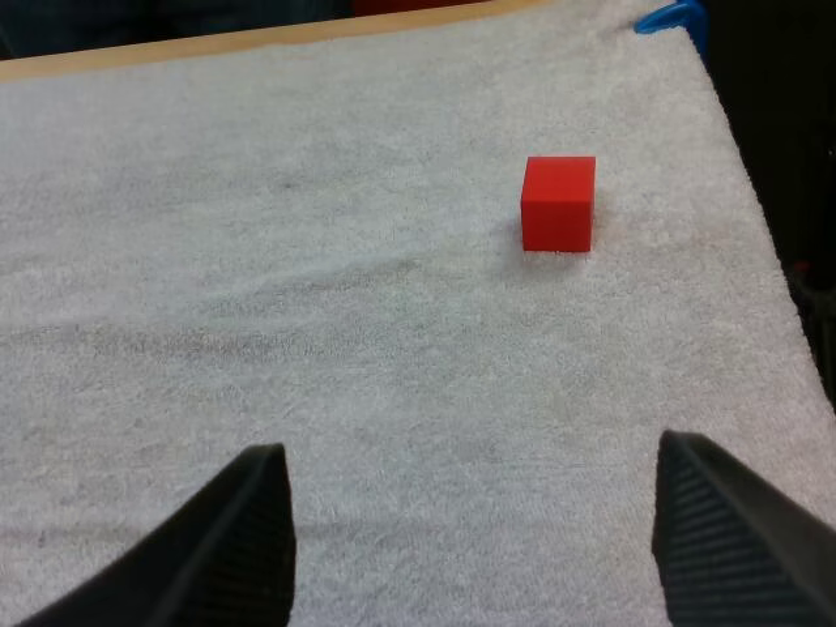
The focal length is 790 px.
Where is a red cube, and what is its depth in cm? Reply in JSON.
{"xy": [558, 201], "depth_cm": 43.1}
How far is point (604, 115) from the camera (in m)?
0.539
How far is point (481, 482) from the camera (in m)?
0.361
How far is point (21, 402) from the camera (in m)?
0.429
